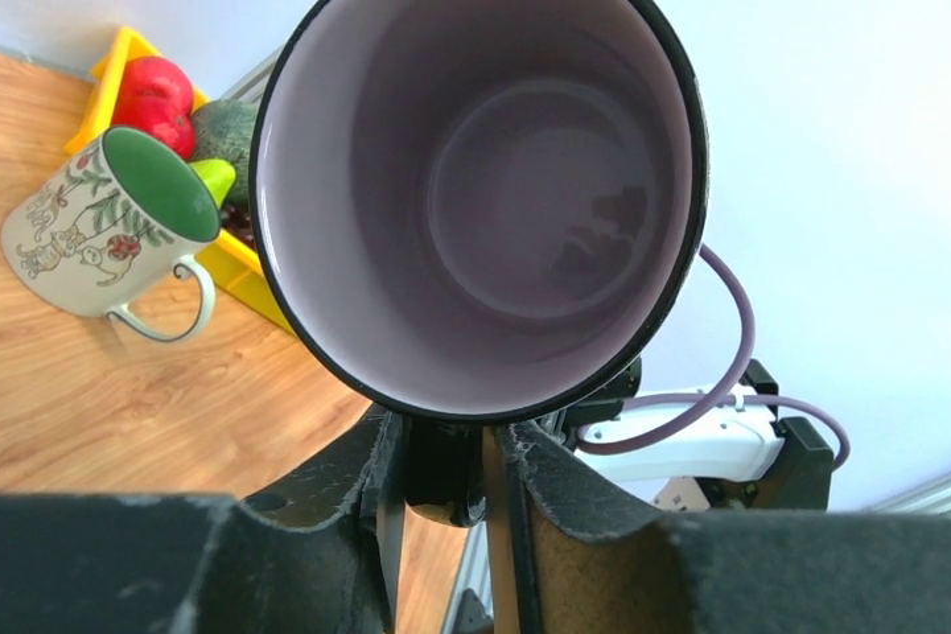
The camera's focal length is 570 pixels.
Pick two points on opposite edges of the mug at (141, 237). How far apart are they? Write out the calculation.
Physical size ≈ 14.2 cm
Edge pixels: (63, 309), (203, 182)
Apparent size = √((203 − 63)² + (309 − 182)²) = 189 px
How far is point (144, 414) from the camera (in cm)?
43.1
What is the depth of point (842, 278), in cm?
75.6
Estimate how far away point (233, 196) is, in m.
0.632
